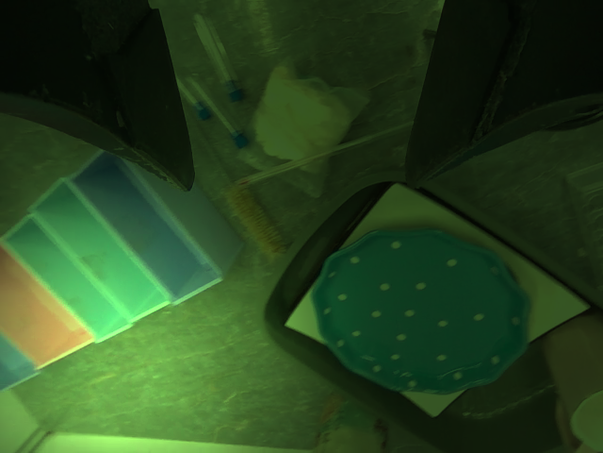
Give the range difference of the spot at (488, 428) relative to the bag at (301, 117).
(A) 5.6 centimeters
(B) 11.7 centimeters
B
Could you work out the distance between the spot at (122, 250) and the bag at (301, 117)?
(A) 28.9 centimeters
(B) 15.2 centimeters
A
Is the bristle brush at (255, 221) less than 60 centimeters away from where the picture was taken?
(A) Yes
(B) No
A
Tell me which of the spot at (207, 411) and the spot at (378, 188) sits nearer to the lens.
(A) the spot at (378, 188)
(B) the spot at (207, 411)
A
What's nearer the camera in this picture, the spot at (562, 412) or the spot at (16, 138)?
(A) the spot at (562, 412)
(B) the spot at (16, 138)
A
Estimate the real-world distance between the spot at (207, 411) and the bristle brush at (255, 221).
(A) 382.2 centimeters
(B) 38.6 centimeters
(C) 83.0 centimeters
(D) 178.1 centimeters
B
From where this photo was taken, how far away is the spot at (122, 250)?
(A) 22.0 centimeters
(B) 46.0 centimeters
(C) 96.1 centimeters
B
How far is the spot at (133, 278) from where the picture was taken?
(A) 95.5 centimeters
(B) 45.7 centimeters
B
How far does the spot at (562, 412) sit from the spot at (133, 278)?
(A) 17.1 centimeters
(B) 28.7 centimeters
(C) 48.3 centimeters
C
